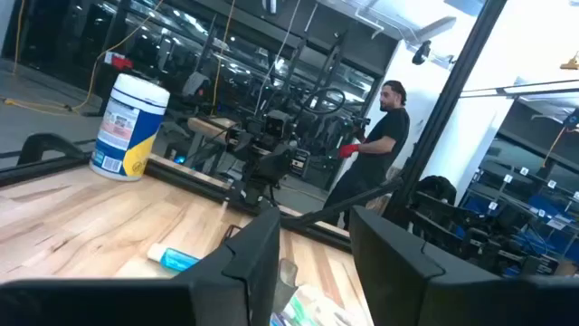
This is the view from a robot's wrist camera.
The white cap seen at column 157, row 249 is at a depth of 43.9 centimeters.
The horizontal and vertical correction to target the white cap seen at column 157, row 249 is 21.2 centimeters left and 21.3 centimeters down.
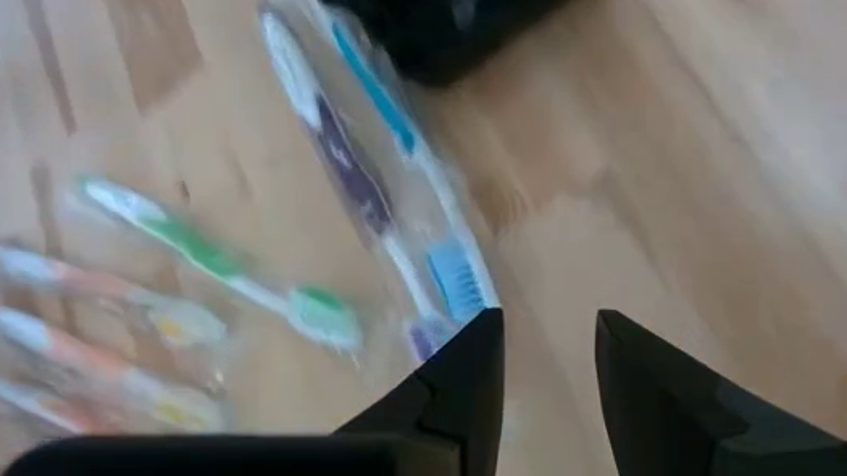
The toothbrush seen at column 323, row 318 is at a depth of 19.7 centimeters.
